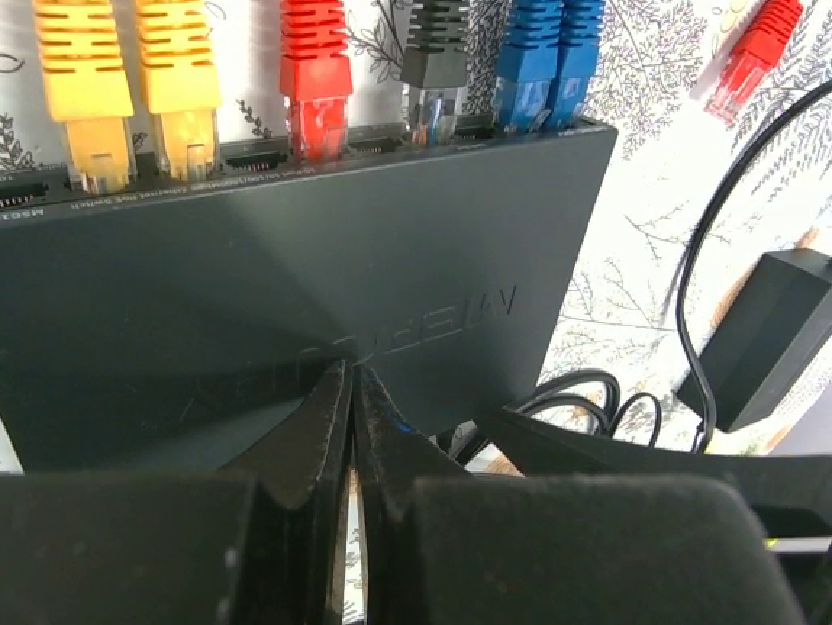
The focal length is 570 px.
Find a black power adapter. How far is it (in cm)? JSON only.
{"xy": [776, 325], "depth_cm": 30.7}
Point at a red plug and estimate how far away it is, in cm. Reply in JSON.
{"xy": [755, 52], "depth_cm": 19.0}
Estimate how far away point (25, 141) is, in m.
0.107
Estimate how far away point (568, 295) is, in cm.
23.2
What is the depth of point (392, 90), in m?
0.141
